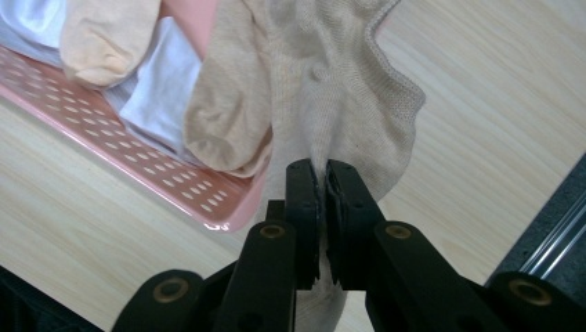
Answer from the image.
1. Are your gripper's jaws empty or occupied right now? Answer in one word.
Occupied
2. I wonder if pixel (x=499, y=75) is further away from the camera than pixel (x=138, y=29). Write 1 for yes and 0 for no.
1
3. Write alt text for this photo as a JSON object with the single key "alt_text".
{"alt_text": "A black gripper holds a beige sock above a pale wood-grain surface, beside a pink basket with more socks in it."}
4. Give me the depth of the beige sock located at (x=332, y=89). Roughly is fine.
Around 0.14 m
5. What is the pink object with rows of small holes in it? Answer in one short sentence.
It is a pink plastic basket.
